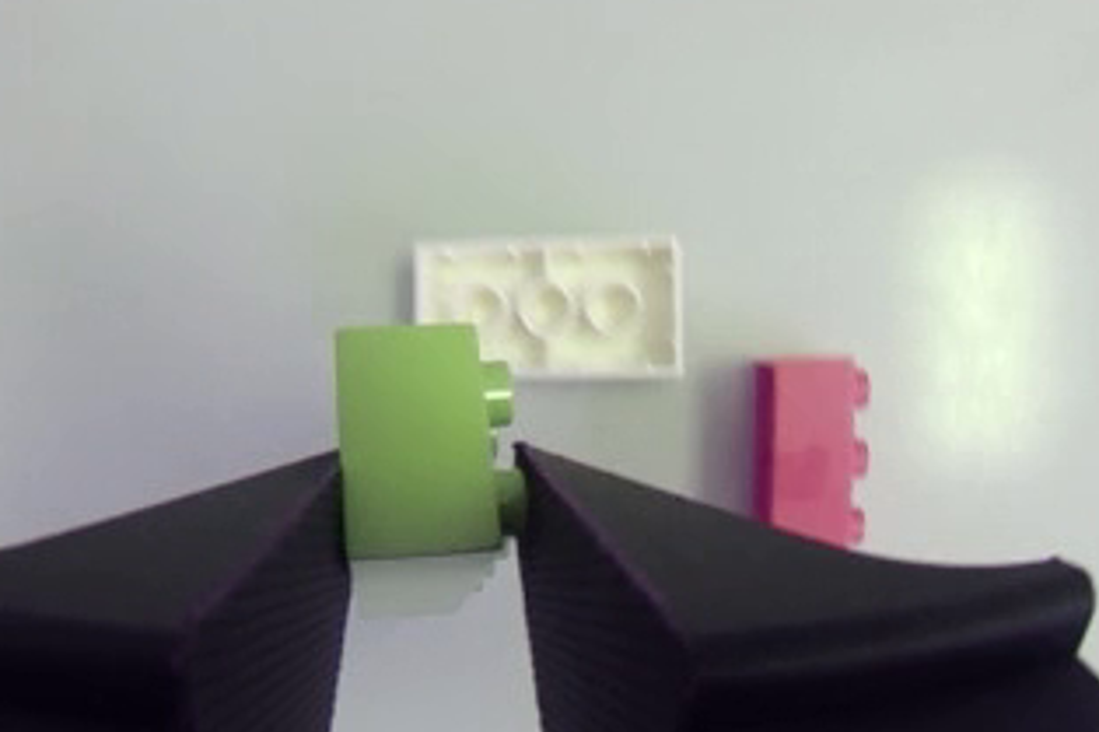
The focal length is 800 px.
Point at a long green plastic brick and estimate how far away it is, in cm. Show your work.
Pixel: (414, 446)
Endpoints: (418, 326), (432, 553)
Apparent size = √((432 - 418)² + (553 - 326)²) = 227 px
Real size ≈ 3.4 cm
Distance = focal length · real size / apparent size = 800 · 3.4 / 227 = 12.0 cm
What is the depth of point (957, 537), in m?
0.172
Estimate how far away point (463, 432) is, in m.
0.117
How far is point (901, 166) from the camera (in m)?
0.187
